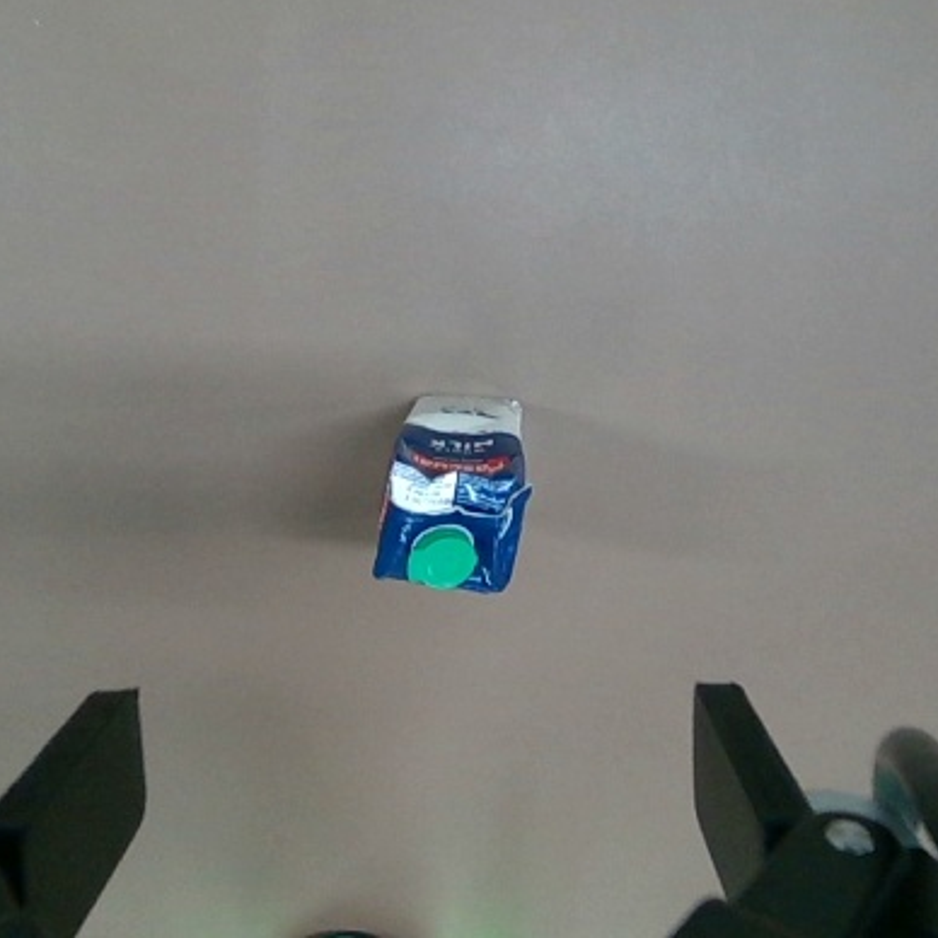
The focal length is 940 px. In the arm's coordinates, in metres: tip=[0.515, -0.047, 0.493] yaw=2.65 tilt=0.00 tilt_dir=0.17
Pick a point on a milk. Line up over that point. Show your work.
Milk: at (462, 528)
Going straight down, the gripper lands at: (459, 362)
Error right in the image ≈ 0.004 m
Error up in the image ≈ -0.059 m
Image right, in the arm's axes = (cos(yaw), sin(yaw)) = (cos(2.65), sin(2.65)) = (-0.882, 0.472)
Image up, in the arm's axes = (-sin(yaw), cos(yaw)) = (-0.472, -0.882)
Move = error right × image right + error up × image up = 0.004 × (-0.882, 0.472) + (-0.059) × (-0.472, -0.882) = (0.024, 0.054) m
New position = tip + move = (0.515, -0.047) + (0.024, 0.054) = (0.539, 0.007) m
Length of the move = √(0.024² + 0.054²) = 0.059 m
Already lined up (within 0.02 m)? 0.059 ≥ 0.02, so no
